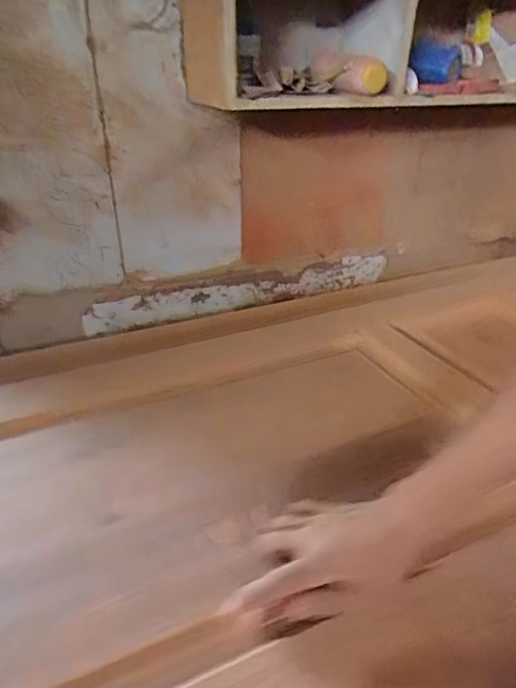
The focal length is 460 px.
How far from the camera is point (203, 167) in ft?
3.751

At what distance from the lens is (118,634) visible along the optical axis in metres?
0.377

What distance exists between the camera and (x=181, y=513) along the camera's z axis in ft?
1.618

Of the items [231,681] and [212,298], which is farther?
[212,298]

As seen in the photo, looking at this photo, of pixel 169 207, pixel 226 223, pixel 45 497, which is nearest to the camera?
pixel 45 497

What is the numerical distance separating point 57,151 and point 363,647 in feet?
3.278

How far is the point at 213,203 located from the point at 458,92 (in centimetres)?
65.1

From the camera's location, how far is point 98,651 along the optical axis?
0.367 metres

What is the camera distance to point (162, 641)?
1.215 feet

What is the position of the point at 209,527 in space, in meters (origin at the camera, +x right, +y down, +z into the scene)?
(-0.049, 0.187, 0.468)

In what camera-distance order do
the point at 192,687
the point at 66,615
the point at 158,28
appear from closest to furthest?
the point at 192,687
the point at 66,615
the point at 158,28

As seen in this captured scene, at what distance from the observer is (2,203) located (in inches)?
37.69

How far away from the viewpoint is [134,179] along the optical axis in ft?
3.539

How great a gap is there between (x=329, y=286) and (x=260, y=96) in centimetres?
64.0

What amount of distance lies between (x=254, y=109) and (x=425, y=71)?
1.460ft

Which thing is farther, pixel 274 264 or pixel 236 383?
pixel 274 264

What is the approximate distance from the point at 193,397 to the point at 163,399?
0.044 meters

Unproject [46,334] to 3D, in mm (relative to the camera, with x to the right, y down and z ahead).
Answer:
(-509, -23, 1105)

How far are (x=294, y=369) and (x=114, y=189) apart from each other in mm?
664

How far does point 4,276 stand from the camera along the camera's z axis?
104.1cm

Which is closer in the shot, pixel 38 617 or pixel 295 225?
pixel 38 617

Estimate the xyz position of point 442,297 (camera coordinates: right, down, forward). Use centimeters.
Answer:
(37.4, -9.5, 93.2)

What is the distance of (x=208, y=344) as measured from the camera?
79.1 centimetres
